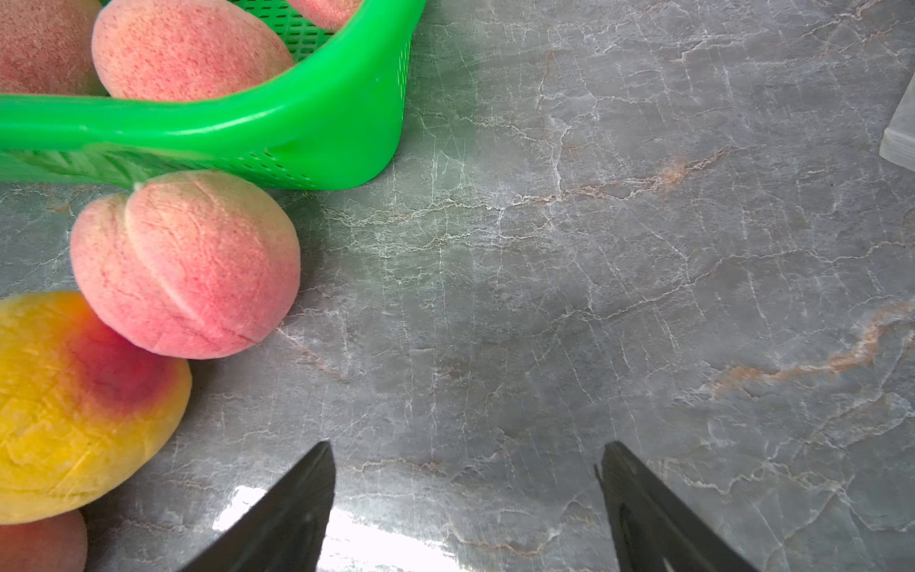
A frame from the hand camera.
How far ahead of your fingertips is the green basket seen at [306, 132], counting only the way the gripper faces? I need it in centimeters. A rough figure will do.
Around 4 cm.
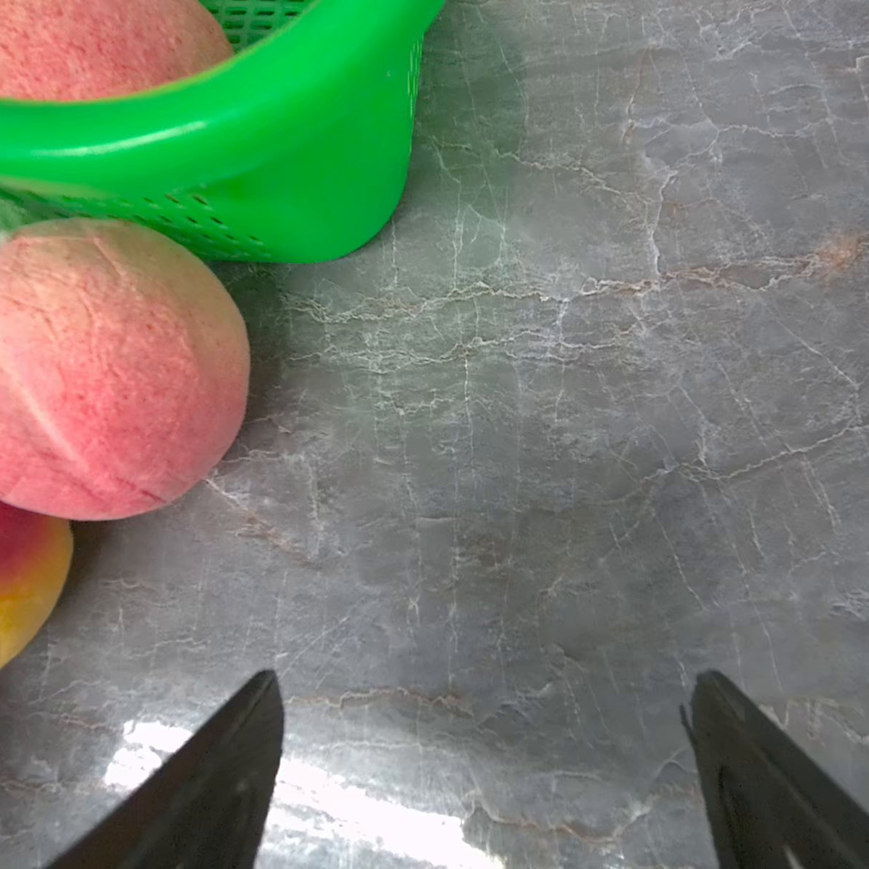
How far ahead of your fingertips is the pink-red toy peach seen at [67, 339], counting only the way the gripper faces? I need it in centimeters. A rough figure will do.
Around 4 cm.
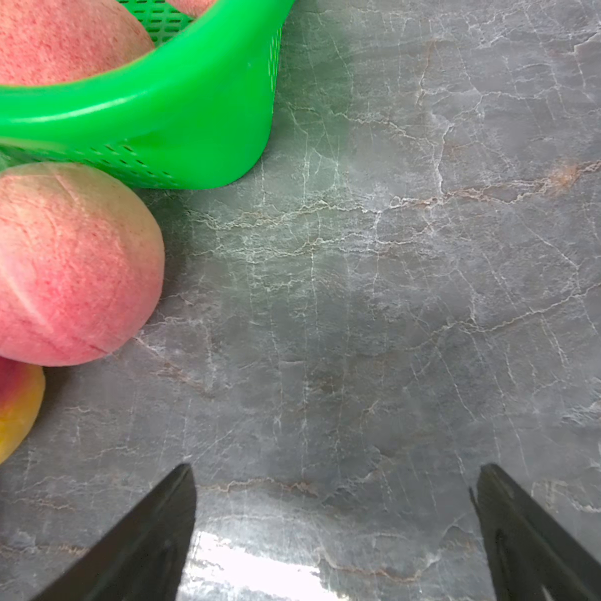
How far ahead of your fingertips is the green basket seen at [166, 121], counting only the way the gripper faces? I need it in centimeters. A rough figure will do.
Around 3 cm.
